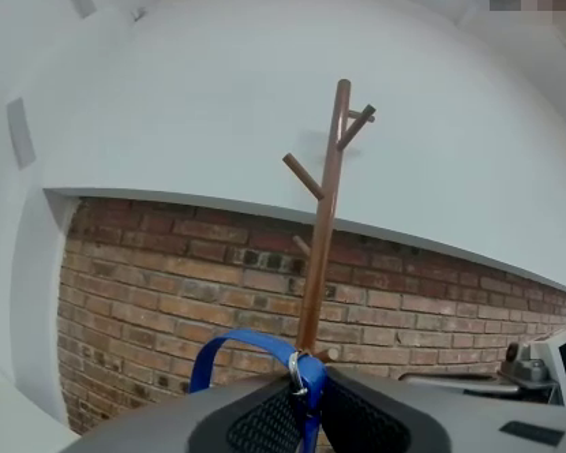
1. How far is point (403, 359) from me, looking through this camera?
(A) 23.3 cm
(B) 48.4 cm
B
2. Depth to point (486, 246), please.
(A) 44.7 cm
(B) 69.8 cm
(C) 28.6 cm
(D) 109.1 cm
A
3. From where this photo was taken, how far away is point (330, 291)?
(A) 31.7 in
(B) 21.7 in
B
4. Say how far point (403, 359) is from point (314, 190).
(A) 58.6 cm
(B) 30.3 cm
A
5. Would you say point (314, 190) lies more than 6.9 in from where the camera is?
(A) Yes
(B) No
A
